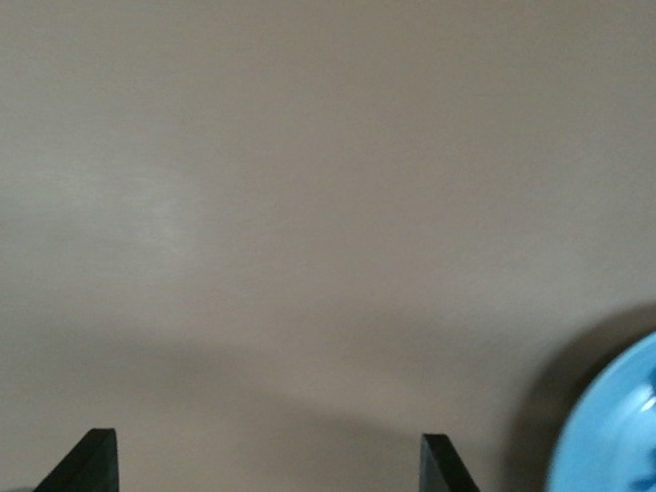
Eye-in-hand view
If you stretched a string from the point at (36,165) straight to the point at (651,456), how long would it be (centimetres)? -> ~35.6 centimetres
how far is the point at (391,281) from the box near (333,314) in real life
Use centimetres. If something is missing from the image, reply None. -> None
